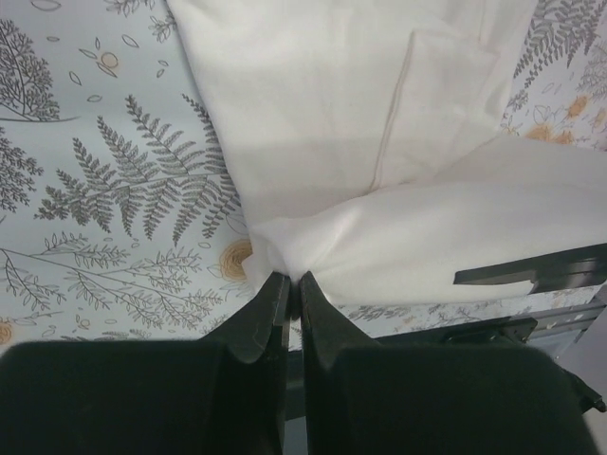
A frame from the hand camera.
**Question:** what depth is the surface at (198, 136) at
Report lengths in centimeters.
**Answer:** 22.5 centimeters.

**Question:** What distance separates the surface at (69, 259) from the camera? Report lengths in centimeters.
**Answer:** 23.4 centimeters.

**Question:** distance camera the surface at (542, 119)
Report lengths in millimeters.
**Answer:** 336 millimeters.

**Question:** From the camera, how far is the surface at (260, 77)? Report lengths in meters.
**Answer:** 0.220 meters.

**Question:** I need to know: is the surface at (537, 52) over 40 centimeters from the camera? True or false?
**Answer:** False.

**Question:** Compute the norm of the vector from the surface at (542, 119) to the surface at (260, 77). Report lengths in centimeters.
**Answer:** 27.2 centimeters.

